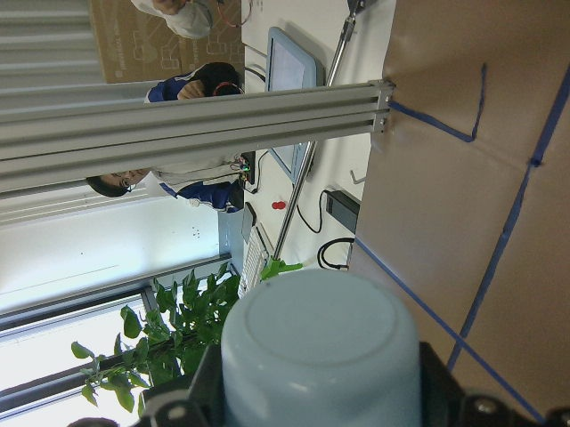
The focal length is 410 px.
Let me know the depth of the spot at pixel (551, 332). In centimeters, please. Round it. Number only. 42
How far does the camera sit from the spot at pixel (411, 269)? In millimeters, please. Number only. 597
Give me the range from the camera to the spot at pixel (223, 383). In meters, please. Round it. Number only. 0.13
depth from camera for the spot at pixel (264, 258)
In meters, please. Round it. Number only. 1.25
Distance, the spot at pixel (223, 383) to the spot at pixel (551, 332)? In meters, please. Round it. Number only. 0.42
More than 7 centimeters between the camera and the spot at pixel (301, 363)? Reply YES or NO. YES
